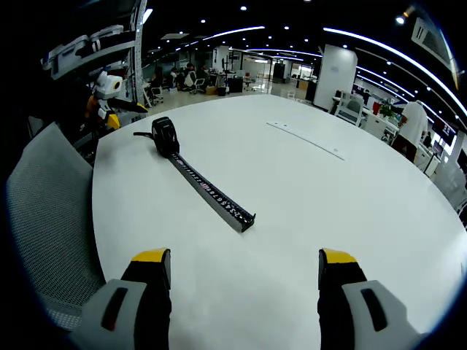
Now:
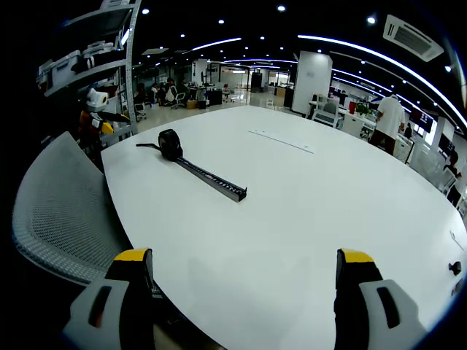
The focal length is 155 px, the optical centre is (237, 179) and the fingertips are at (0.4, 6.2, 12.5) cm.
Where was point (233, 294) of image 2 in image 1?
out of view
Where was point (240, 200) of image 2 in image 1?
[244, 230]
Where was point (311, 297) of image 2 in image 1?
out of view
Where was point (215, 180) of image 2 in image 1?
[213, 194]
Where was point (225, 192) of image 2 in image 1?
[224, 216]
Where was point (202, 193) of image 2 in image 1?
[196, 211]
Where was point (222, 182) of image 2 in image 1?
[221, 199]
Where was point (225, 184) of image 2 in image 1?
[226, 202]
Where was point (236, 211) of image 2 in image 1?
[238, 246]
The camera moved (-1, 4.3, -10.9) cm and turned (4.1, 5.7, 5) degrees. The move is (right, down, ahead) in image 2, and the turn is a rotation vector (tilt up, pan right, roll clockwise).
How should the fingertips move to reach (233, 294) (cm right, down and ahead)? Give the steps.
In image 1: out of view, so can't triangulate
Depth by eye ~ 17.1 cm
Right of the camera ~ -0.7 cm
Down from the camera ~ 15.8 cm
Offset = (right, down, depth) - fingertips = (-0.7, 15.8, 17.1) - (0.4, 6.2, 12.5) = (-1.1, 9.6, 4.6) cm
Is that point where the fingertips would close? no
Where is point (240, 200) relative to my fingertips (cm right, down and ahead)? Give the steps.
In image 1: (244, 230)
Lens distortion: small
With the camera's turn undone = (244, 230) rotated by (-4.1, -5.7, -5) degrees = (234, 242)
Shift in y = 242 - 200 = 42 px
Pixels from centre = 242 - 179 = 63 px
Depth = (focal length * move down - pixels from centre * move ahead) / shift = (155 * 4.3 - 63 * (-10.9)) / 42 = (666.5 - (-686.7)) / 42 = 1353.2 / 42 = 32.2 cm
Right of the camera ~ 0.5 cm
Down from the camera ~ 4.5 cm
Offset = (right, down, depth) - fingertips = (0.5, 4.5, 32.2) - (0.4, 6.2, 12.5) = (0.1, -1.7, 19.7) cm
Is that point where the fingertips would close? no
